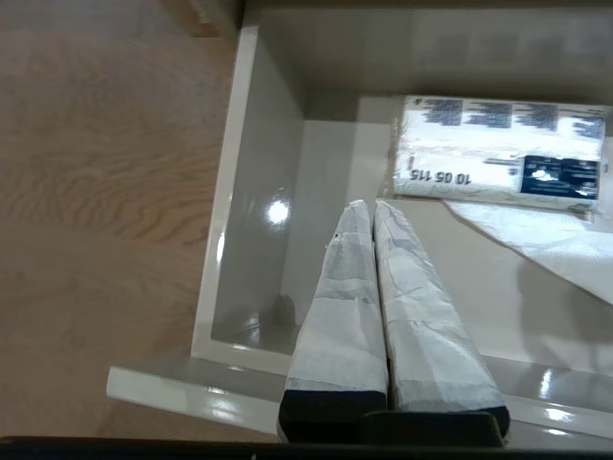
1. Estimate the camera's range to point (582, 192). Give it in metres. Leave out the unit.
0.386
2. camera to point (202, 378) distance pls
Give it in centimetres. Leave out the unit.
29.9
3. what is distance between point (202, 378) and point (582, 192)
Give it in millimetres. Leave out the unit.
380
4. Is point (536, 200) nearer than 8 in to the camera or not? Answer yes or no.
No.
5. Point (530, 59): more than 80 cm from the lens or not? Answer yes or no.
No.
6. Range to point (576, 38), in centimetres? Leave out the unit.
33.3
